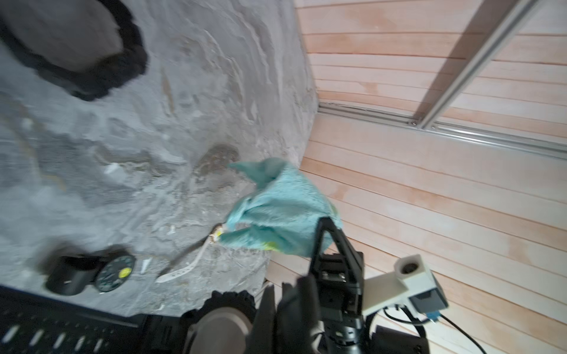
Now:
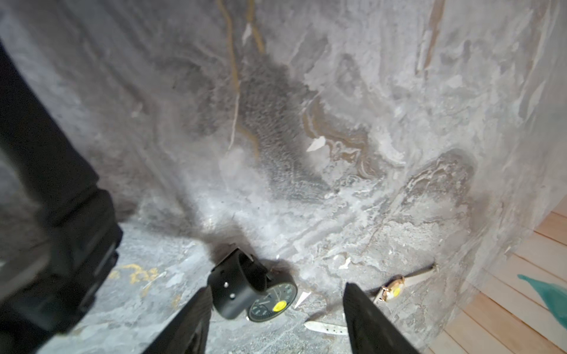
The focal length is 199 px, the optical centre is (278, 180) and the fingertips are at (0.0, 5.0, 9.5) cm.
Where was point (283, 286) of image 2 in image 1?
[120, 259]
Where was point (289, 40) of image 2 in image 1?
[63, 120]
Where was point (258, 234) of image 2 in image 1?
[85, 234]
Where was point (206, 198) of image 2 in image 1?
[27, 224]
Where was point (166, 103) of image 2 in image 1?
out of view
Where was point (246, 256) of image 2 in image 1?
[74, 257]
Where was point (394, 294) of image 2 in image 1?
[218, 236]
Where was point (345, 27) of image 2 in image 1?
[104, 105]
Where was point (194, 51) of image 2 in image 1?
out of view
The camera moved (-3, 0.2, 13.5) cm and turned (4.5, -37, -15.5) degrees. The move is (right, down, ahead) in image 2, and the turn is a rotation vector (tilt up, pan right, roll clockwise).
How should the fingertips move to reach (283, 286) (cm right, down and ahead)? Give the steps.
Match in image 1: (120, 259)
Lens distortion: small
Without the rotation = (120, 259) rotated by (-4.5, 37, 15.5) degrees = (257, 236)
Parallax in y = 236 - 286 = -50 px
Pixels from centre = 236 - 180 = 56 px
Depth = (focal length × move down - pixels from centre × move ahead) / parallax = (199 × 0.2 - 56 × 13.5) / (-50) = (39.8 - 756) / (-50) = -716.2 / (-50) = 14.3 cm
Right of the camera ≈ 0.4 cm
Down from the camera ≈ 7.1 cm
From the fingertips = (right, down, depth) - fingertips = (0.4, 7.1, 14.3) - (0.0, 5.0, 9.5) = (0.4, 2.1, 4.8) cm
Would the fingertips close on that exact spot? no
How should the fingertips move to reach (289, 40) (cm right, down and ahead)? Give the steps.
Match in image 1: (63, 120)
Lens distortion: small
Without the rotation = (63, 120) rotated by (-4.5, 37, 15.5) degrees = (256, 128)
Parallax in y = 128 - 40 = 88 px
Pixels from centre = 128 - 180 = -52 px
Depth = (focal length × move down - pixels from centre × move ahead) / parallax = (199 × 0.2 - (-52) × 13.5) / 88 = (39.8 - (-702)) / 88 = 741.8 / 88 = 8.4 cm
Right of the camera ≈ 0.5 cm
Down from the camera ≈ -5.6 cm
From the fingertips = (right, down, depth) - fingertips = (0.5, -5.6, 8.4) - (0.0, 5.0, 9.5) = (0.5, -10.6, -1.1) cm
Would the fingertips close on that exact spot? no
